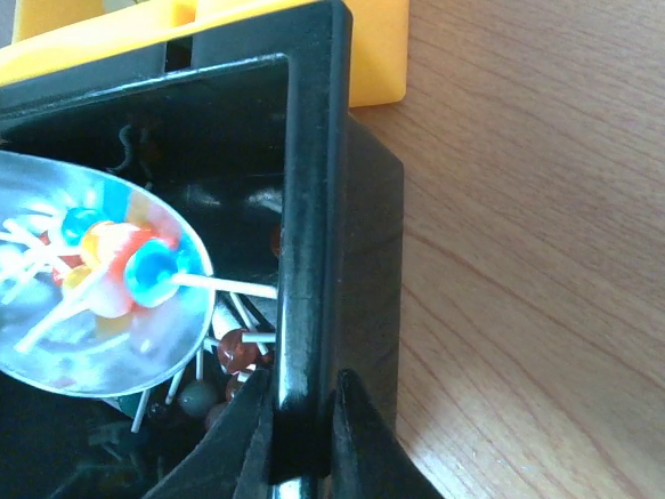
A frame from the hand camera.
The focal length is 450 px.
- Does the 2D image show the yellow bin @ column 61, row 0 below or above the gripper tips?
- Above.
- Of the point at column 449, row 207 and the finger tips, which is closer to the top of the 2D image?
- The point at column 449, row 207.
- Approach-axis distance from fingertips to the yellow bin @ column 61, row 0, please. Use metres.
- 0.149 metres.
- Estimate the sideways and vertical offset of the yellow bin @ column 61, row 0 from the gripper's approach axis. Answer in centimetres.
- 11.0 centimetres to the left; 8.1 centimetres up.
